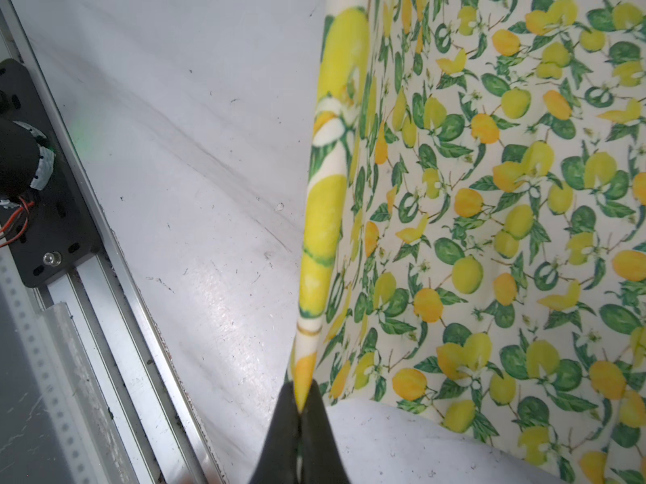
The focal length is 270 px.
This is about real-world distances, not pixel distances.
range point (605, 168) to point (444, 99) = 0.125 metres.
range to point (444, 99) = 0.229 metres.
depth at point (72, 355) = 0.205 metres.
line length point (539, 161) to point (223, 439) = 0.317 metres.
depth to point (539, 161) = 0.224 metres.
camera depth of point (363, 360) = 0.205 metres.
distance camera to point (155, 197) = 0.223 metres.
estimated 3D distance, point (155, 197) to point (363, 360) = 0.213 metres.
